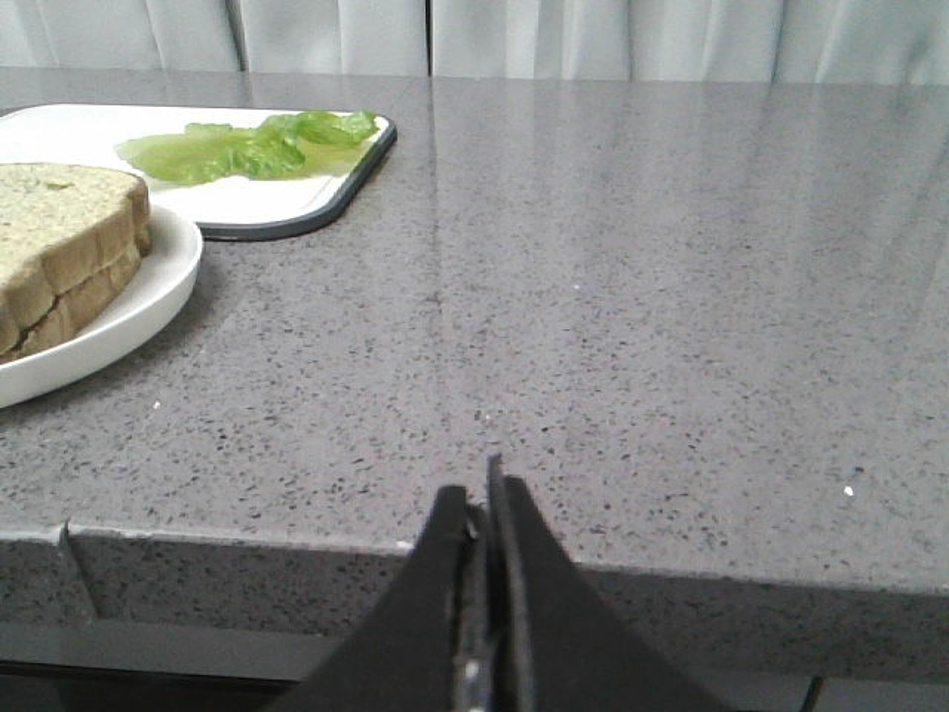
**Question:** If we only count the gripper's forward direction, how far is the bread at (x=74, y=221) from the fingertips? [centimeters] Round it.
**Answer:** 19 centimeters

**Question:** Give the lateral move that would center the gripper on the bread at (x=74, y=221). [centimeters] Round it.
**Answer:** Left by 16 centimeters

